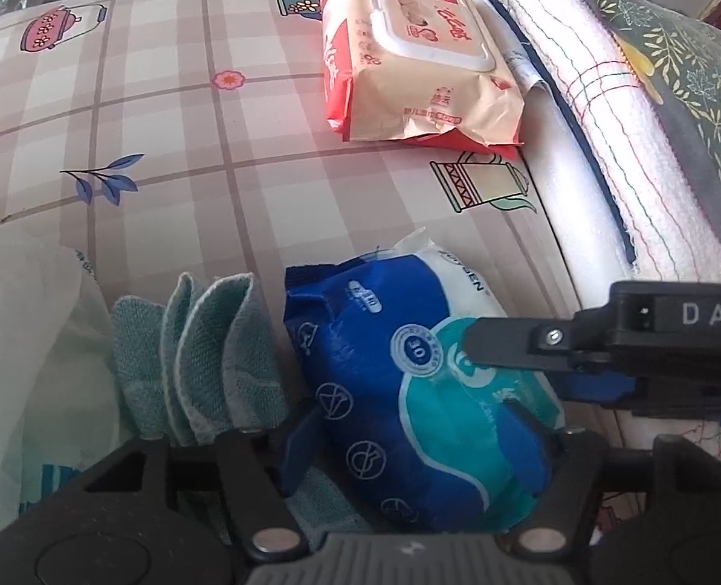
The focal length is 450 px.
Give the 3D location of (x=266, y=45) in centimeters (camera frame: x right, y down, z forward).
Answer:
(-7.3, -18.0, 29.1)

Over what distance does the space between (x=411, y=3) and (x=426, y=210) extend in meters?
0.148

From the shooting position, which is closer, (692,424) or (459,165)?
(692,424)

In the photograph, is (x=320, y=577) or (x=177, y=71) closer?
(x=320, y=577)

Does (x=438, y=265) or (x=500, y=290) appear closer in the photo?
(x=438, y=265)

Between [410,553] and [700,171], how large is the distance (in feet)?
1.002

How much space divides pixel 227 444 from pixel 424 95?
8.35 inches

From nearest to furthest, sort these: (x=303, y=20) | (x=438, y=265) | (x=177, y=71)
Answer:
(x=438, y=265) < (x=177, y=71) < (x=303, y=20)

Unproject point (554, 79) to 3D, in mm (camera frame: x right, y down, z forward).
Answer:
(138, -159, 284)

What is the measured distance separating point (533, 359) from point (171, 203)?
18.9 cm

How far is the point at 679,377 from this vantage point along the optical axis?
11.5 cm

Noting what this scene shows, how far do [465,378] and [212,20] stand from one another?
0.318 metres

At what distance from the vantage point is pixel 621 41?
0.258 m

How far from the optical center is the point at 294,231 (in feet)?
0.753

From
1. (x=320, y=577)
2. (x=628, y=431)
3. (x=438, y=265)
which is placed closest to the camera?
(x=320, y=577)

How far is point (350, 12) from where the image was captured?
0.244m

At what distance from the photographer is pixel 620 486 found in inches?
3.09

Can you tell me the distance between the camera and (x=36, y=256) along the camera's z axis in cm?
12.1

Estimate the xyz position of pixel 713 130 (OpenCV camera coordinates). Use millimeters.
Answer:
(292, -142, 277)

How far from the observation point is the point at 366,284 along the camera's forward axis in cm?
17.3

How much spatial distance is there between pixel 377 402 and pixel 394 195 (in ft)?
0.450

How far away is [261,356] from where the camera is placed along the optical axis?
151mm

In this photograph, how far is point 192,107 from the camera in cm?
25.1
